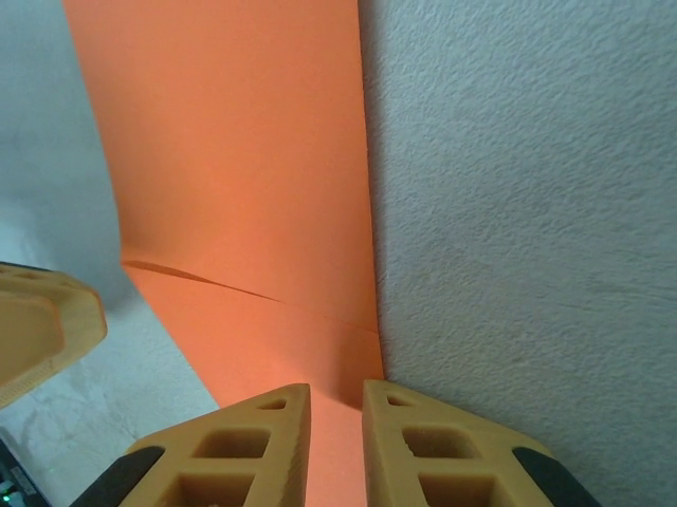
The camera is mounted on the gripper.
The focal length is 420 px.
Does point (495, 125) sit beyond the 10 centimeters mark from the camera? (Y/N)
N
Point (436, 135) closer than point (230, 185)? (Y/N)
Y
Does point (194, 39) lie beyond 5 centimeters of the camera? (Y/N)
Y
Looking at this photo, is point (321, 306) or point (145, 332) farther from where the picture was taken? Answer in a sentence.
Comparing how far point (321, 306) and point (145, 332) are from the camera, the farther is point (145, 332).
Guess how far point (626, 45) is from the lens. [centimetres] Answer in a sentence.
The distance between the camera and point (626, 45) comes out to 5.2 centimeters.
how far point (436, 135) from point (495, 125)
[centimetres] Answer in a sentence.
The vector from point (436, 135) to point (495, 125) has a length of 1.0 centimeters.
